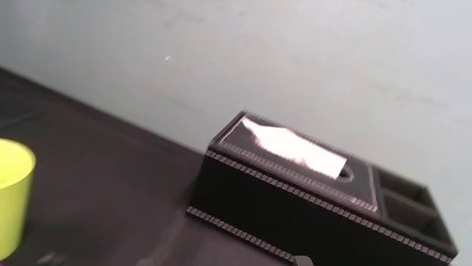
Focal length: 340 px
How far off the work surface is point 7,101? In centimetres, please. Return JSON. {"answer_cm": 0.0}
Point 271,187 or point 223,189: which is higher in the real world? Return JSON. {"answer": "point 271,187"}
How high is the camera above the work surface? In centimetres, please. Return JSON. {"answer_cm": 24.2}
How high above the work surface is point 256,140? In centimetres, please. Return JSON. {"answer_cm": 9.6}
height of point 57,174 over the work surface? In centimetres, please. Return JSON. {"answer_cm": 0.0}
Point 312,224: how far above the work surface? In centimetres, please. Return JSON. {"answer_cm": 6.1}
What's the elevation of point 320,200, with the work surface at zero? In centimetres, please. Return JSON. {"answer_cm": 8.8}
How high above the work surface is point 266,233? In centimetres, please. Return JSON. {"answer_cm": 2.8}
